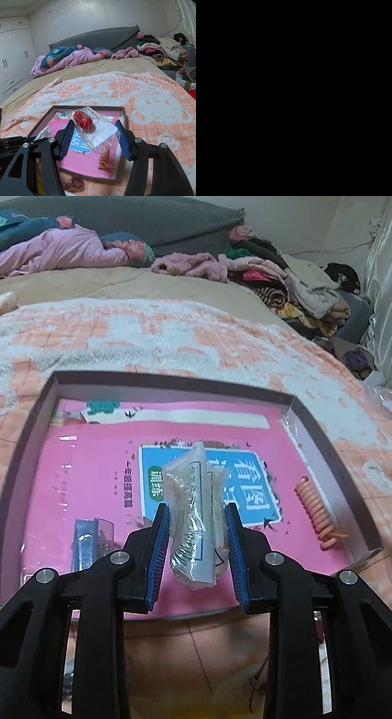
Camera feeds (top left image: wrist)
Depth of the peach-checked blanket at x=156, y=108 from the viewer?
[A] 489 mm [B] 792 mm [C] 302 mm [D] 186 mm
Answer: [C] 302 mm
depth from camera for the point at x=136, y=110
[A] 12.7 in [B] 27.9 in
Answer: [A] 12.7 in
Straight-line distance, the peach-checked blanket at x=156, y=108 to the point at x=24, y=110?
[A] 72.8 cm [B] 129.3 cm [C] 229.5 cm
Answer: [A] 72.8 cm
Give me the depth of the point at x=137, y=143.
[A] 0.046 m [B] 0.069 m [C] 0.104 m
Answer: [B] 0.069 m
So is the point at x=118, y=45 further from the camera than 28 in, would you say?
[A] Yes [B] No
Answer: [A] Yes
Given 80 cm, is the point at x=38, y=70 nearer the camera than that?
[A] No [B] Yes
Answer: [A] No
